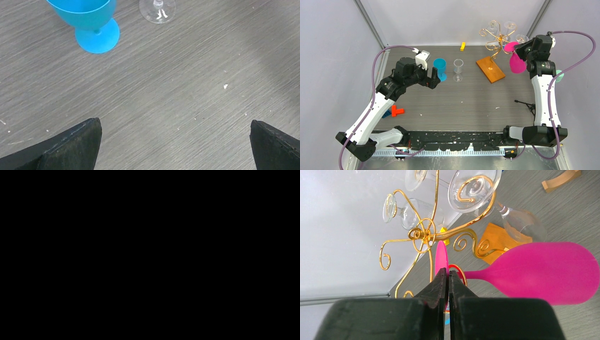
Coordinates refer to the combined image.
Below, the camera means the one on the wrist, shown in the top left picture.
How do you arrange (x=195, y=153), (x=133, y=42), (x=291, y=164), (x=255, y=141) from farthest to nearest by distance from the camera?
(x=133, y=42)
(x=195, y=153)
(x=255, y=141)
(x=291, y=164)

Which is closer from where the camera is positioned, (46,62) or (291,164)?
(291,164)

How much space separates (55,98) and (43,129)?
0.051 metres

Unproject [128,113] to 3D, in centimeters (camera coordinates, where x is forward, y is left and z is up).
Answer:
(43.3, 3.5, -4.8)

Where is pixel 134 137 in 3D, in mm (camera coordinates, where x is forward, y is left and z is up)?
(427, 24, -87)

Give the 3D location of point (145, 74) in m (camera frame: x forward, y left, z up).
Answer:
(0.448, 0.007, 0.017)

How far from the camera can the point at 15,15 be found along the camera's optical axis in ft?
1.490

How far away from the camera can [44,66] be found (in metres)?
0.441

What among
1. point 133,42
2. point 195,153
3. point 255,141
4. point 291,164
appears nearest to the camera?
point 291,164

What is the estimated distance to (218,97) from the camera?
44.8 centimetres

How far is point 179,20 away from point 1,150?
0.361m

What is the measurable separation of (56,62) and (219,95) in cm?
28.3

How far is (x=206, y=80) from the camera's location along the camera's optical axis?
45.3cm

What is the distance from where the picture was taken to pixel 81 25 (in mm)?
328

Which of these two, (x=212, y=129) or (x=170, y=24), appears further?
(x=170, y=24)

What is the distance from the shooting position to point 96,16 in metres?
0.305

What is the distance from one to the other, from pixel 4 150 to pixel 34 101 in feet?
0.277

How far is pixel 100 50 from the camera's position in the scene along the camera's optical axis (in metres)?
0.449

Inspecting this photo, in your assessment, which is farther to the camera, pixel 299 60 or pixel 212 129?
pixel 299 60

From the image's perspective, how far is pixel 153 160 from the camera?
42.1 centimetres

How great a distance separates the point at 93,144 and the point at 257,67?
404mm

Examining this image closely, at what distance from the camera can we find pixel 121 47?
1.492 feet

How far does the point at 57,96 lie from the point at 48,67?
0.170 ft
